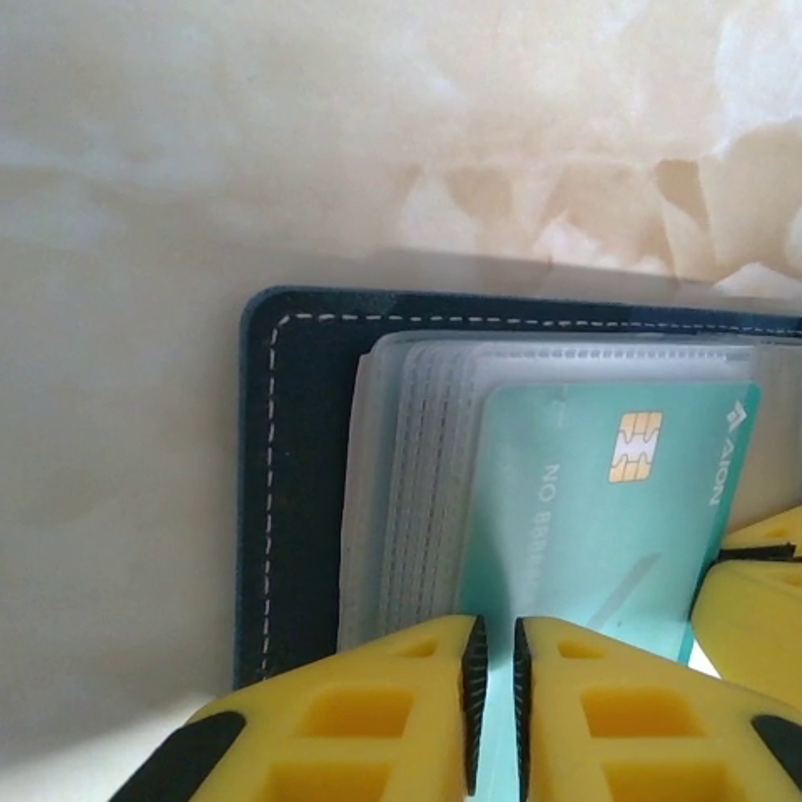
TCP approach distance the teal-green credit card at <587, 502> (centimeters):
1.1
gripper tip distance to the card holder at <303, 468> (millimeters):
38
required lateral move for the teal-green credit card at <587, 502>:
right
